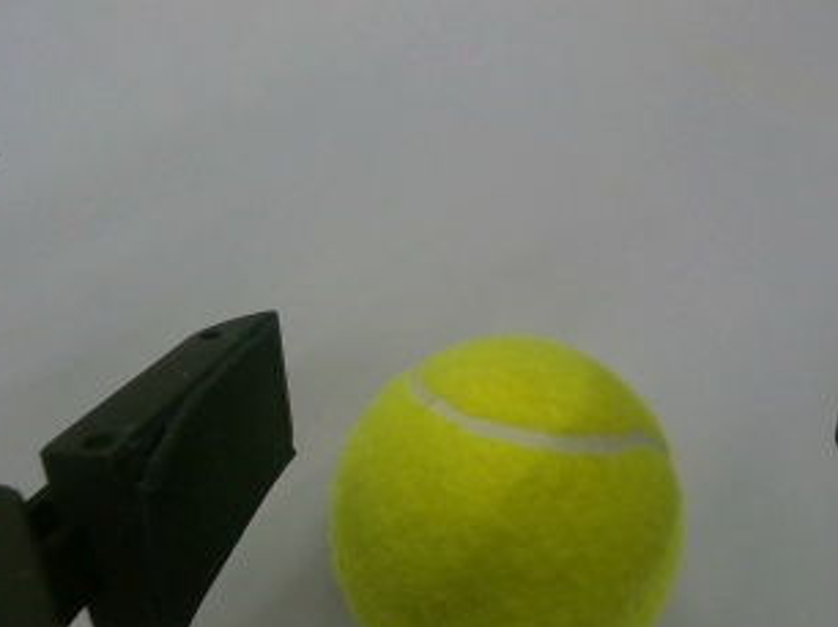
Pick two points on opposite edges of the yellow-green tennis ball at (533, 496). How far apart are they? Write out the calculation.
Physical span ≈ 5.8 cm
Edges: (335, 496), (677, 496)
Span in pixels = 677 − 335 = 342 px
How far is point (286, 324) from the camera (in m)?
0.157
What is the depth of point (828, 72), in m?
0.269
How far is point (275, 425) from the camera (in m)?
0.093
